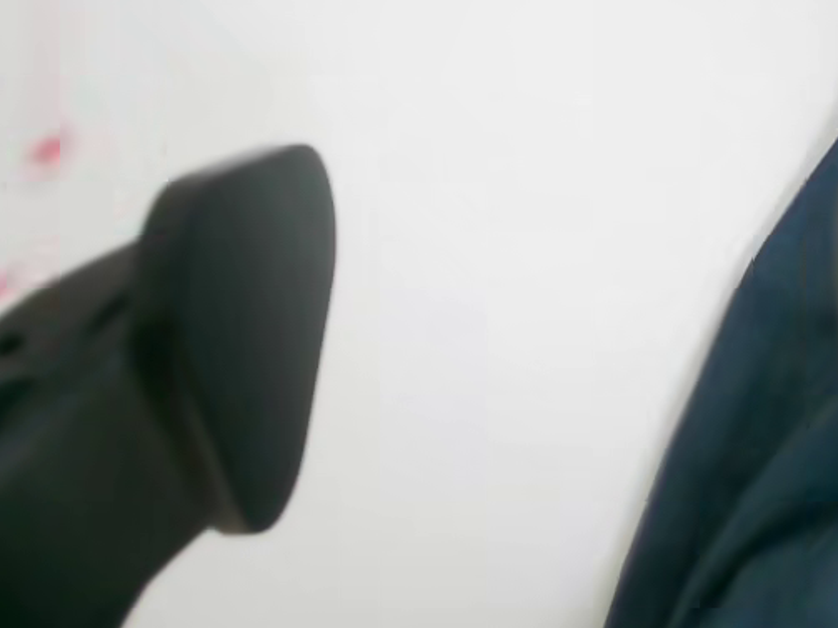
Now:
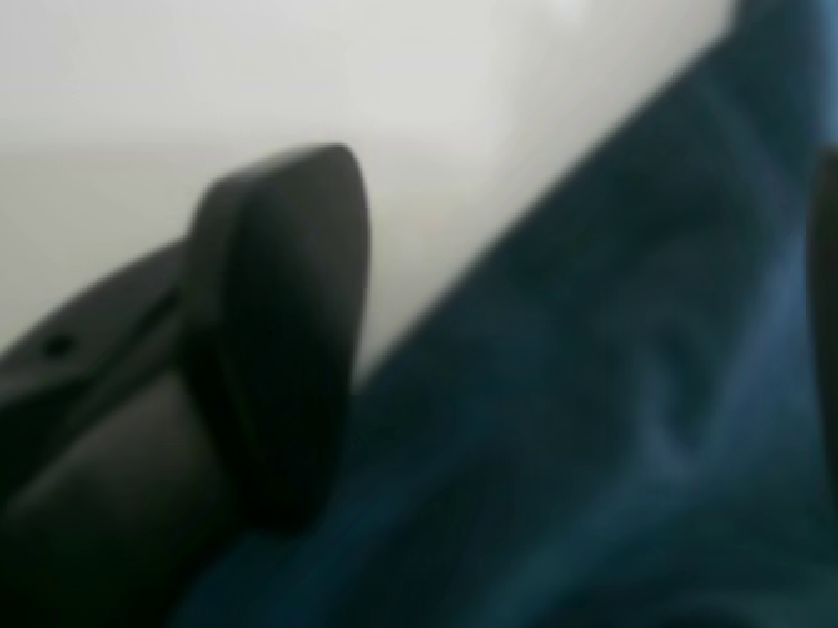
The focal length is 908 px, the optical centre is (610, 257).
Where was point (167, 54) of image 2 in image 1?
out of view
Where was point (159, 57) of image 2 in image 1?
out of view
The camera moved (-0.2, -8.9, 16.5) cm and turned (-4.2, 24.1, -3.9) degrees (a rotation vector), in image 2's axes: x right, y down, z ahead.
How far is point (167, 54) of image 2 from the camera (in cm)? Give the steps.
Match in image 1: out of view, so can't triangulate
Depth ≈ 10.5 cm
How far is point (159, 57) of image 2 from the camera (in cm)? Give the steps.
Match in image 1: out of view, so can't triangulate
Depth ≈ 10.5 cm
